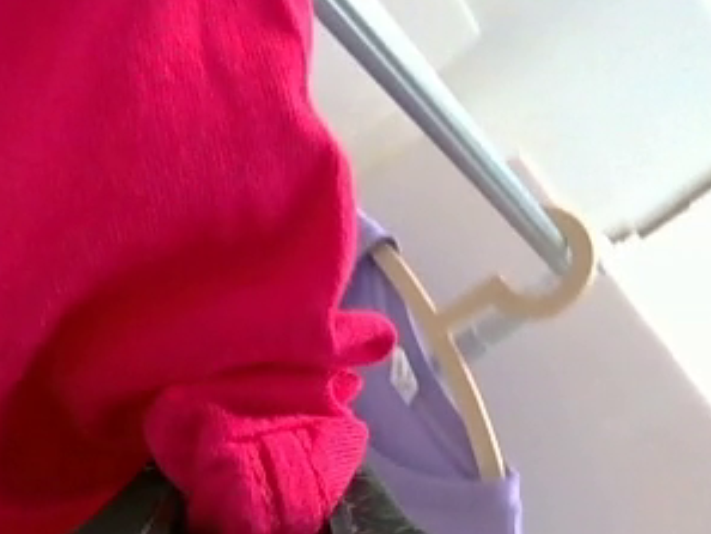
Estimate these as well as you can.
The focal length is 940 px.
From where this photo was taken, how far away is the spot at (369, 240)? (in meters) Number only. 0.691
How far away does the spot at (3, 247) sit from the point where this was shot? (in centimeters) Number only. 12.4
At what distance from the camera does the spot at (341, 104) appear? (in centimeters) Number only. 88.1
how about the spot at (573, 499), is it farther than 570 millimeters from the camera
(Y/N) Y
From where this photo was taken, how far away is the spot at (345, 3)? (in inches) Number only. 13.1
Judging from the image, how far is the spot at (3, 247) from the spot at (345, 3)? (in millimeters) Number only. 232
